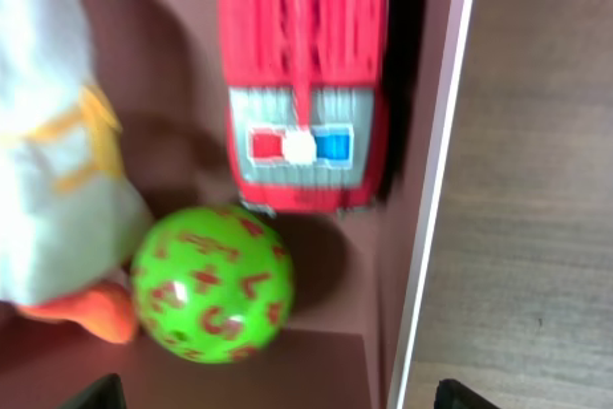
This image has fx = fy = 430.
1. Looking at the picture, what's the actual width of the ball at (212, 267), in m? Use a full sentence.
From the image, the width of the ball at (212, 267) is estimated at 0.058 m.
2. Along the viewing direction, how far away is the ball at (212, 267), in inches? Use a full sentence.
The camera sees the ball at (212, 267) at a depth of 5.9 in.
